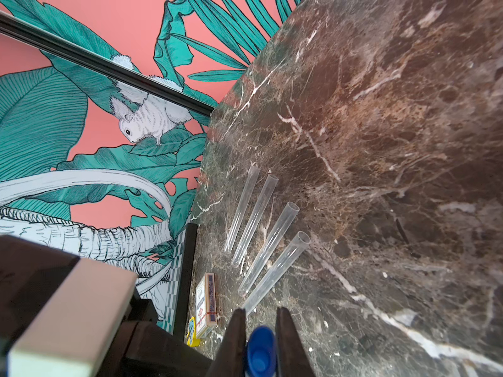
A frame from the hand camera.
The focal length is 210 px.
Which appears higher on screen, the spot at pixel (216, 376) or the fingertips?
The fingertips.
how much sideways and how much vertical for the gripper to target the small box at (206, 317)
Left 91 mm; down 248 mm.
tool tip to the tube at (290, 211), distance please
144 mm.
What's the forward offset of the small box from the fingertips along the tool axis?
171 mm.
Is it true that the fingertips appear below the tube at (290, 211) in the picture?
Yes.
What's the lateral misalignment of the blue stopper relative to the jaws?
Right 1 mm.
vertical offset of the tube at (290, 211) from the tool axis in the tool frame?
Down 32 mm.
